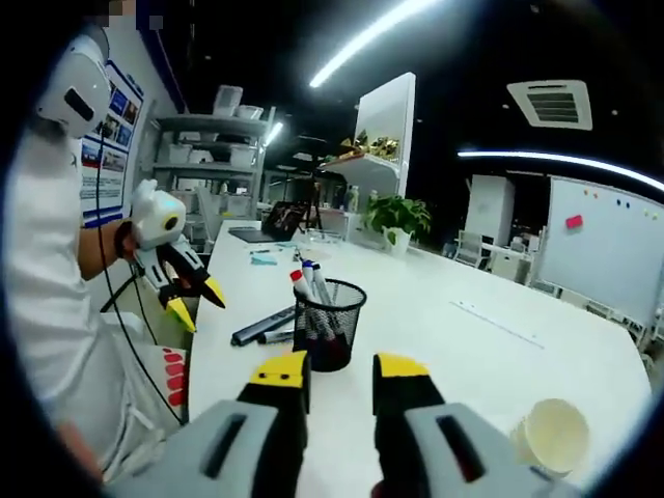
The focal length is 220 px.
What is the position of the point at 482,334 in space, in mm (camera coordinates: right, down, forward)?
(291, 176, 356)

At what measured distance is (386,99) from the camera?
4.801 feet

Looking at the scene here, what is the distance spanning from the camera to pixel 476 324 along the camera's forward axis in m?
0.41

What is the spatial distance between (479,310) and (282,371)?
0.57 m

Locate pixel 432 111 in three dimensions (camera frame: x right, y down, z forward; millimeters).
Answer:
(1461, -2219, 2801)

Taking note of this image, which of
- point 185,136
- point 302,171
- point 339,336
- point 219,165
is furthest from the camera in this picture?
point 302,171

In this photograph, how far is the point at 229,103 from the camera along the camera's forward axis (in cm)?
188.6

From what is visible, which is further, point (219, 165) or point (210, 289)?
point (219, 165)

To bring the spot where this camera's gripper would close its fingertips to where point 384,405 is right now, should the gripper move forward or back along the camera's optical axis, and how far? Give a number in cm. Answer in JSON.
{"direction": "back", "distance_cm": 6.2}

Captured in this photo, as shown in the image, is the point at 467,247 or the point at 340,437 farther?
the point at 467,247

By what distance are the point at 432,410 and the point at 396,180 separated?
1.47 metres

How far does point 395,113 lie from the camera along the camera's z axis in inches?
54.01

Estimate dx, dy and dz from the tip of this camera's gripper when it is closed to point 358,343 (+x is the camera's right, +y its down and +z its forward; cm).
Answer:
(1.5, 9.1, 18.7)

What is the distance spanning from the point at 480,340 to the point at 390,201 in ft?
2.77

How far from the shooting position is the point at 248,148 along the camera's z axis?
211.3 centimetres

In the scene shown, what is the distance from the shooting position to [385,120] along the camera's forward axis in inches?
58.56

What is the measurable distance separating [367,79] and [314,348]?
3270 mm

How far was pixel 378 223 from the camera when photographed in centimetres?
113.2

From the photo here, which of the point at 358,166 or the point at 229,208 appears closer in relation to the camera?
the point at 358,166

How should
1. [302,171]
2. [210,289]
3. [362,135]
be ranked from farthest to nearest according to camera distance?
[302,171] → [362,135] → [210,289]

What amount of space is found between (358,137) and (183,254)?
1.29 m

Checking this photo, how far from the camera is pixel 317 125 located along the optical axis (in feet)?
13.93

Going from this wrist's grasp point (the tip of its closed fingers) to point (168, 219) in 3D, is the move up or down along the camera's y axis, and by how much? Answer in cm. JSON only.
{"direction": "up", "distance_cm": 9.3}

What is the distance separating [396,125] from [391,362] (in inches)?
64.58

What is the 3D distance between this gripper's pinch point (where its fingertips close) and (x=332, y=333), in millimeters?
113

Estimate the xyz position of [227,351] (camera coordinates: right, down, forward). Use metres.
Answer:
(-0.151, 0.136, 0.239)

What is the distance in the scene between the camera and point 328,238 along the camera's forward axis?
1.30 meters
